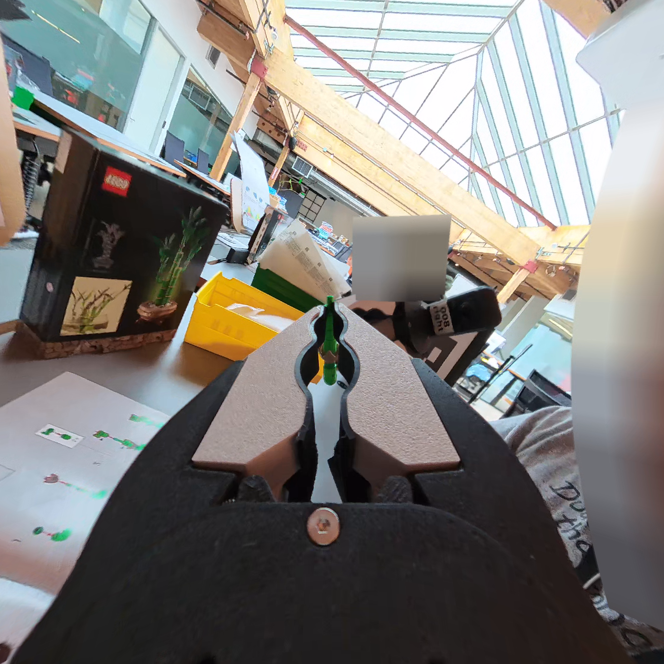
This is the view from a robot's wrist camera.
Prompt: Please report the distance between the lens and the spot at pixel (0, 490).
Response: Approximately 22.2 centimeters

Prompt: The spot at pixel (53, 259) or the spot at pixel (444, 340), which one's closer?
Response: The spot at pixel (53, 259)

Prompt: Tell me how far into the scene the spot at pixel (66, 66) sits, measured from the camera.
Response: Approximately 369.1 centimeters

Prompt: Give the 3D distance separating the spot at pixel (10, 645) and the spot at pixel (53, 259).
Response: Approximately 33.0 centimeters

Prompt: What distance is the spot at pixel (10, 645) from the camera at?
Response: Approximately 16.8 centimeters

